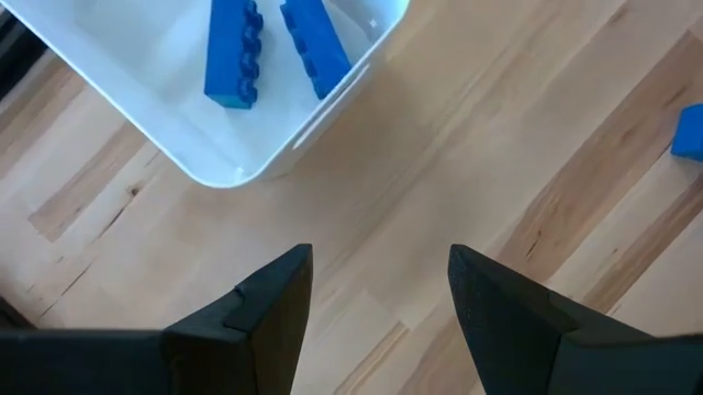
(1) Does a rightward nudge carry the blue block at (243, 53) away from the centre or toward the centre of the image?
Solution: toward the centre
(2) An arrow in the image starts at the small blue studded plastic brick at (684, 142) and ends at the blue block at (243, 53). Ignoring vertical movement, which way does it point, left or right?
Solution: left
